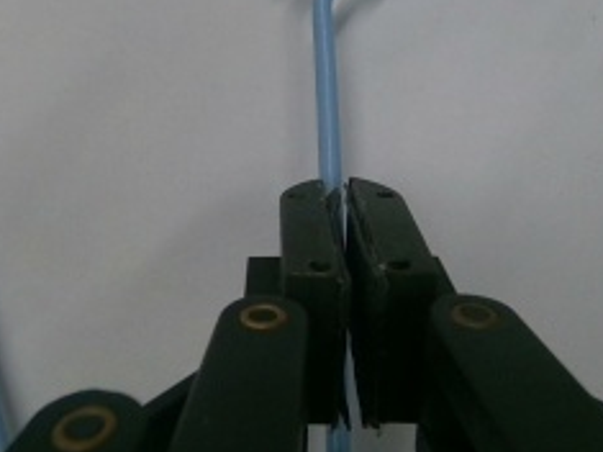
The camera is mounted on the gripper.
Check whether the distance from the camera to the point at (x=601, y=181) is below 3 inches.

No.

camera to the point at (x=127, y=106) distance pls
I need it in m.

0.125 meters from the camera.

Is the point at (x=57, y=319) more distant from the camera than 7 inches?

No.

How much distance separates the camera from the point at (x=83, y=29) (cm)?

About 12.9 centimeters from the camera.

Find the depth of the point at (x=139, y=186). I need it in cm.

Estimated at 12.1 centimeters.

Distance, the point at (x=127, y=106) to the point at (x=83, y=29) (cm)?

About 2.3 centimeters, straight-line.

